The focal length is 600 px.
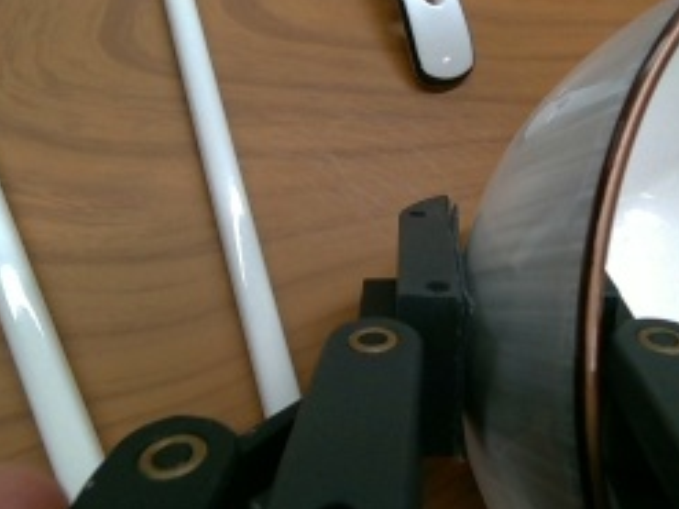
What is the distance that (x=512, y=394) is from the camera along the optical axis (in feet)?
0.248

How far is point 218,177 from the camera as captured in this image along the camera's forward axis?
121 mm

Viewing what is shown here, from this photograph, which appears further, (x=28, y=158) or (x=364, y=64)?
(x=364, y=64)

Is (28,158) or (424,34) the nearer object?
(28,158)

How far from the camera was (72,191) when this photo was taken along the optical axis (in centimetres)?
11.6

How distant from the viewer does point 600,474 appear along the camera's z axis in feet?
0.207

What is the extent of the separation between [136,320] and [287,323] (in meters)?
0.027

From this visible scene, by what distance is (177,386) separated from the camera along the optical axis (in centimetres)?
11.2

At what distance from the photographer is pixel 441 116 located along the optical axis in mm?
141

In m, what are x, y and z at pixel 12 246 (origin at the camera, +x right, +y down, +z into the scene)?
(-0.054, -0.002, 0.108)

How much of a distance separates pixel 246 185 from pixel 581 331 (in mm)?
79

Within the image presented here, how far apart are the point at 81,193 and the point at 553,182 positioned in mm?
85

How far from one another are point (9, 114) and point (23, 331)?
0.132ft

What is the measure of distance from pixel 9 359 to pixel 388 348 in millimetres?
69

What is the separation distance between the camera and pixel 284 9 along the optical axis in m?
0.137

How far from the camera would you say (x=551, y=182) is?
7.6 centimetres

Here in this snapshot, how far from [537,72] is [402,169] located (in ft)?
0.170

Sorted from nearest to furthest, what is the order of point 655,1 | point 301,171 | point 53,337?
point 53,337 → point 301,171 → point 655,1

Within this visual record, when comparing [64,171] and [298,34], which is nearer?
[64,171]

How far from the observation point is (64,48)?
0.122 m

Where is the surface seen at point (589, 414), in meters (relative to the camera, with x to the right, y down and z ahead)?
(0.028, 0.018, 0.064)

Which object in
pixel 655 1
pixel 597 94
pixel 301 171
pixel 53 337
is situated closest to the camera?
pixel 597 94

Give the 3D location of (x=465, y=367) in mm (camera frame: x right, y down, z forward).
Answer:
(18, 16, 85)
